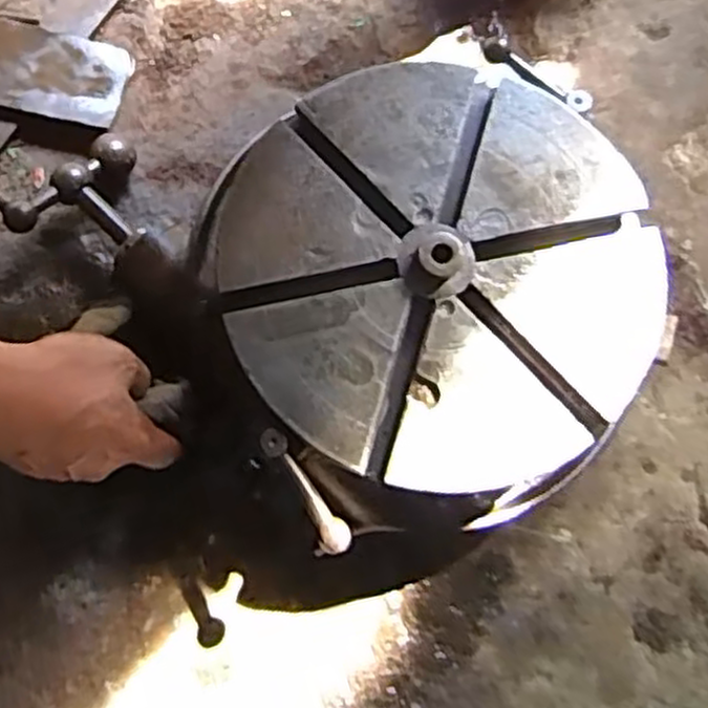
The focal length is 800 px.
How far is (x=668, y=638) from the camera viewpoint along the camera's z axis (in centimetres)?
60.3

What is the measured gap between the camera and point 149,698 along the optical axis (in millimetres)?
540

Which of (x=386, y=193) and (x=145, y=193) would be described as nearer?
(x=386, y=193)

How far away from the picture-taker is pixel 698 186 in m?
0.618

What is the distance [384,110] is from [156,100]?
203 millimetres

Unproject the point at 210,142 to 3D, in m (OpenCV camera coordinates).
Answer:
(-0.108, -0.160, 0.581)

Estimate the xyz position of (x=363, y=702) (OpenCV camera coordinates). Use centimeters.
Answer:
(0.1, 22.0, 56.3)

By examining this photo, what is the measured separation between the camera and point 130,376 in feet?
1.369

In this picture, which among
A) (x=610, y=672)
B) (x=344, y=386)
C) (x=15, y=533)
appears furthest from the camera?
(x=610, y=672)

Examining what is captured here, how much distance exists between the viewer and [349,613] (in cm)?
56.7

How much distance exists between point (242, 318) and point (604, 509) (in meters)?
0.304

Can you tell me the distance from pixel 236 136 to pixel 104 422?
27.7 centimetres

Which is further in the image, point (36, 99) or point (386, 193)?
point (36, 99)

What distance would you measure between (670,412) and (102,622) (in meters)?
0.417

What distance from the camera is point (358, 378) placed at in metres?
0.450

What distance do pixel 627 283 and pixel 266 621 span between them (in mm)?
313

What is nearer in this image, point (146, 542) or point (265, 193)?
point (265, 193)

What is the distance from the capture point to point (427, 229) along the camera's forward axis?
467mm

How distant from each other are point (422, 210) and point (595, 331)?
11.6 centimetres

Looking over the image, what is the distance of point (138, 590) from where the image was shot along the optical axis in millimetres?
541

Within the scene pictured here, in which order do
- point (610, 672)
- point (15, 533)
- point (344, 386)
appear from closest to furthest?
point (344, 386) → point (15, 533) → point (610, 672)

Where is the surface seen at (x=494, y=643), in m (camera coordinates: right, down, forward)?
(0.087, 0.185, 0.582)

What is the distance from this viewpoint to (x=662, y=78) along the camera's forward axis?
2.058 feet
